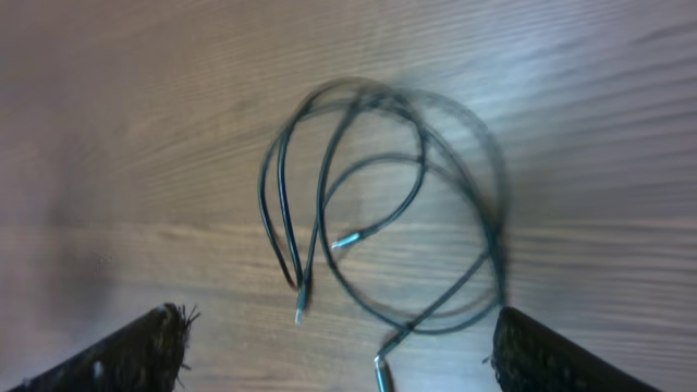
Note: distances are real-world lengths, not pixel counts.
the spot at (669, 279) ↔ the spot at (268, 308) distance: 32.2 cm.
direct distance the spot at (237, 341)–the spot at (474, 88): 34.2 cm.
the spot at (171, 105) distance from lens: 37.2 cm.
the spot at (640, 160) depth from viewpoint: 22.0 cm.
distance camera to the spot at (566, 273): 24.6 cm.
